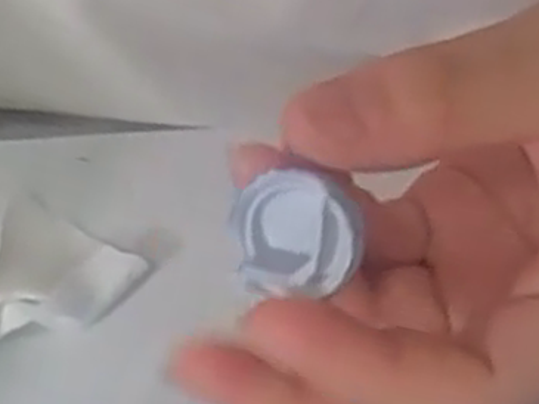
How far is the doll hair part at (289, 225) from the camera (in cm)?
18.1
